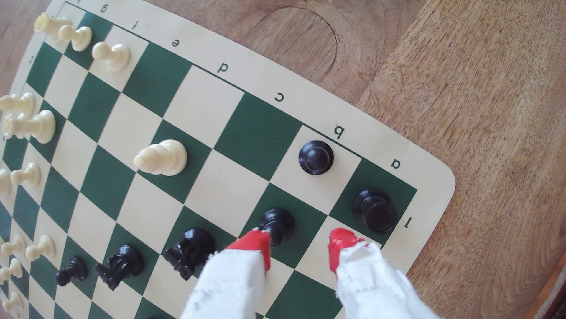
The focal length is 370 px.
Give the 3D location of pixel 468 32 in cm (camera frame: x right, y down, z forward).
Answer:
(10.6, -8.4, 18.8)

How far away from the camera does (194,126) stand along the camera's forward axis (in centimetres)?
19.6

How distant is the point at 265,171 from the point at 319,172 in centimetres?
3.5

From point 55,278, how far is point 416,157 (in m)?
0.241

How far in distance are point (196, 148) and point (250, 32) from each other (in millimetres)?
73

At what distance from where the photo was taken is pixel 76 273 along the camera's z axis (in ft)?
0.645

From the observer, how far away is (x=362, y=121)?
19.2 centimetres

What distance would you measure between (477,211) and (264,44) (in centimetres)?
15.9

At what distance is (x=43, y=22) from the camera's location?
0.166m

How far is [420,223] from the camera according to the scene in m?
0.192

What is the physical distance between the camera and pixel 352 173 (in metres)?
0.193

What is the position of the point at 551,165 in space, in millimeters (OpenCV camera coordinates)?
(174, -1, 188)

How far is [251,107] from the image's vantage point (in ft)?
0.639

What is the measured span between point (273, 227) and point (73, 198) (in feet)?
0.473

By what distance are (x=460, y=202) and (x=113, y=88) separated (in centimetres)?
22.3

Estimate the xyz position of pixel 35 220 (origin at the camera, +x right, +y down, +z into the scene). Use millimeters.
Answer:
(-204, 42, 206)

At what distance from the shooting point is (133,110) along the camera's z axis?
0.198 m

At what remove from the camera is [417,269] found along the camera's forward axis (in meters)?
0.195

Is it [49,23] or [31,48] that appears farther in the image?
[31,48]
